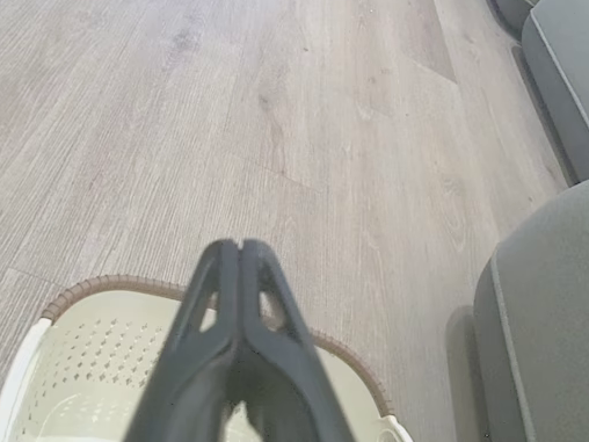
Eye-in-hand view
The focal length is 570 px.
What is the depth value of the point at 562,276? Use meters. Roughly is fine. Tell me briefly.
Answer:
Close to 0.64 m.
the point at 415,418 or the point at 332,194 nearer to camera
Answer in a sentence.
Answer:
The point at 415,418 is closer to the camera.
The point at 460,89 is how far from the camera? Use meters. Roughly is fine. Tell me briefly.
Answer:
Roughly 1.37 m from the viewpoint.
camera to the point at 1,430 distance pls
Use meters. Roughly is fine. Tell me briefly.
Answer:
0.32 m, roughly.
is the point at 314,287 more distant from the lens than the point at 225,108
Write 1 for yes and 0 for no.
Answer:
0
